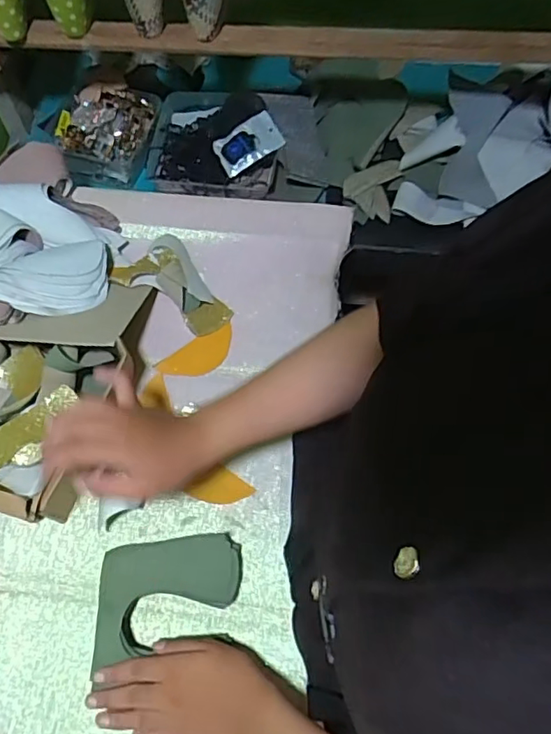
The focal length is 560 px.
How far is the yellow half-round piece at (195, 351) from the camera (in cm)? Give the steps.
Edge pixels: (156, 371), (232, 333)
Physical size ≈ 10.2 cm
Size in the image = √((232 - 156)² + (371 - 333)²) = 85 px
Distance from the camera = focal length × physical size / size in the image = 560 × 10.2 / 85 = 67.2 cm
